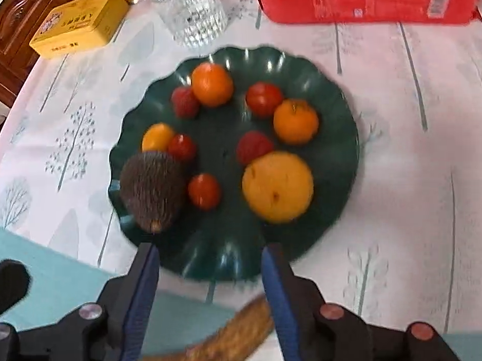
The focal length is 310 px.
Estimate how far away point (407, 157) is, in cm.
24.3
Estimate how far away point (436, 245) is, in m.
0.21
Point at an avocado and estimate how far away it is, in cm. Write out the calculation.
Position in the image: (153, 194)
Opposite edges: (150, 233), (155, 150)
Span in the image = √((155 − 150)² + (233 − 150)²) = 83 px
Actual span ≈ 7.2 cm
Depth = focal length × actual span / span in the image = 310 × 7.2 / 83 = 26.9 cm
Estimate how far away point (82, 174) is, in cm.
36.4
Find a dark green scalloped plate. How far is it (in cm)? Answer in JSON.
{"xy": [234, 263], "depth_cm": 24.3}
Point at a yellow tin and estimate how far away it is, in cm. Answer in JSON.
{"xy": [80, 22], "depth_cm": 43.8}
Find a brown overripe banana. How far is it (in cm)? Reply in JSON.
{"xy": [209, 351], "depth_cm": 20.9}
